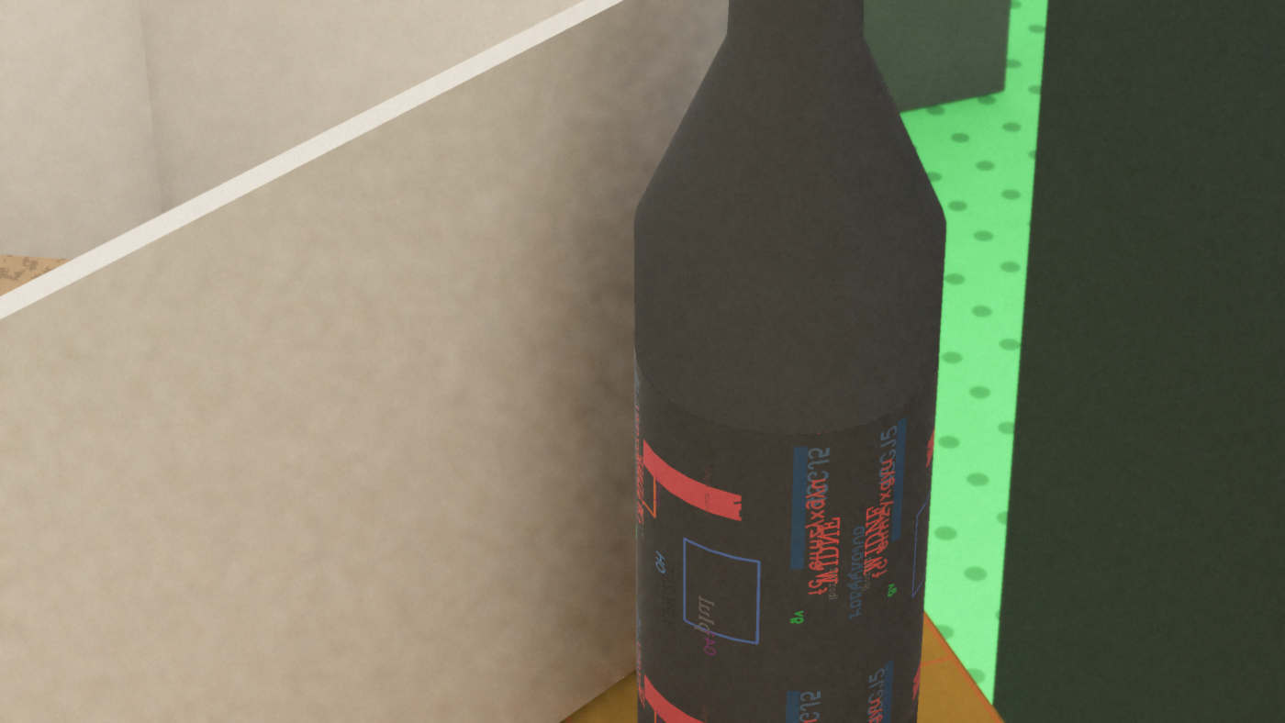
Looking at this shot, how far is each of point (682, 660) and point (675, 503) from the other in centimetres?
4.9

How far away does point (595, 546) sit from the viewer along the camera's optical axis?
869mm

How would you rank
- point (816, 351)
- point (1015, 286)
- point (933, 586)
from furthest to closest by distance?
point (1015, 286) > point (933, 586) > point (816, 351)

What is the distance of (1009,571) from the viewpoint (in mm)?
1582

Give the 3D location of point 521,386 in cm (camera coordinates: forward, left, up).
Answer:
(81.5, 3.1, -0.7)

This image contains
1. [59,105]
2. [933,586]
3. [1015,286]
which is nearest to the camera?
[59,105]

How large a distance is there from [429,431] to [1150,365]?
0.65 m

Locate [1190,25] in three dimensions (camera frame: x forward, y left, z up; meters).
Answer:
(1.282, -0.223, 0.137)

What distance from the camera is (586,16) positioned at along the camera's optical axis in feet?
2.54

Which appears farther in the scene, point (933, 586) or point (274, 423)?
point (933, 586)

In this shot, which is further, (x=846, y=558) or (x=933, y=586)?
(x=933, y=586)

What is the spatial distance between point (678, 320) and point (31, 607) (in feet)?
0.54

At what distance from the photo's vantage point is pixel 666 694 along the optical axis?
82.1 centimetres

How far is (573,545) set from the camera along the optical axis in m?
0.86

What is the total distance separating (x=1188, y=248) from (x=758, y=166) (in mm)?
631

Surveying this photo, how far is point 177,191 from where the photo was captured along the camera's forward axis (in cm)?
104.4

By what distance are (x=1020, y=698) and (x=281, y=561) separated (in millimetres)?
888

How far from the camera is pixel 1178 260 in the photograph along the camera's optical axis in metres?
1.34

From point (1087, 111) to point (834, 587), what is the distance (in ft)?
2.12

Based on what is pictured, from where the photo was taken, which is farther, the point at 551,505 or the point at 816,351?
the point at 551,505

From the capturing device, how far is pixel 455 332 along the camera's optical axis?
30.92 inches

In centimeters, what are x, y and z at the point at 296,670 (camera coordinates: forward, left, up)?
(79.2, 8.7, -7.8)

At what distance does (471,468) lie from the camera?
81.3 cm
